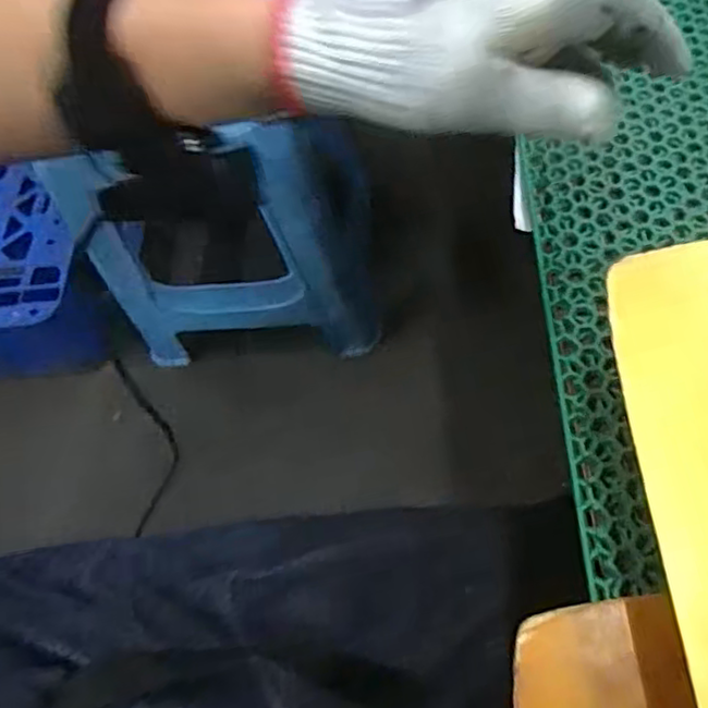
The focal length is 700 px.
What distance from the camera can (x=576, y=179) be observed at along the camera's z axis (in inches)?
14.90

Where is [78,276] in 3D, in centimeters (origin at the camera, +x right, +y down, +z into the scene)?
(-37.4, -12.1, 109.9)

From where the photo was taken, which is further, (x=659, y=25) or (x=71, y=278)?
(x=71, y=278)

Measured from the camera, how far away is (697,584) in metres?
0.230

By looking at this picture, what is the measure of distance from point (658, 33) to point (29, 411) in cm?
107.2

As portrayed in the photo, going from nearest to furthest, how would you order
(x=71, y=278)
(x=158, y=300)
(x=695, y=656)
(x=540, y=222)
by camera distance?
(x=695, y=656) < (x=540, y=222) < (x=158, y=300) < (x=71, y=278)

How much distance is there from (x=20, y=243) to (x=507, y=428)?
2.452 ft

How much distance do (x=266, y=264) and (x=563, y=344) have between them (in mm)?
764

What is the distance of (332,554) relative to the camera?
1.571 ft

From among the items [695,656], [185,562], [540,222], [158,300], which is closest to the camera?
[695,656]

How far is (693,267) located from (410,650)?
32.1 centimetres

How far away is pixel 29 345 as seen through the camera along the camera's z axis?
1.151 metres

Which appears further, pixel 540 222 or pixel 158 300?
pixel 158 300

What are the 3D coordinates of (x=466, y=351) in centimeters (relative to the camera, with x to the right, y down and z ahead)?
(18.9, -0.9, 112.1)

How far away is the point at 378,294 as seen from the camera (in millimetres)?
1146

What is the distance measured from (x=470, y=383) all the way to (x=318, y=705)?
2.318 feet

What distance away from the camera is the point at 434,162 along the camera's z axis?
106.5cm

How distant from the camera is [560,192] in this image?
37.5 cm

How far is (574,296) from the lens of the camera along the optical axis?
345 millimetres

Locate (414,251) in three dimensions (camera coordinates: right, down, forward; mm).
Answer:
(105, -170, 1120)

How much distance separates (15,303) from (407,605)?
0.804 meters

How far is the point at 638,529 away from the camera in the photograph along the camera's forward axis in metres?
0.292
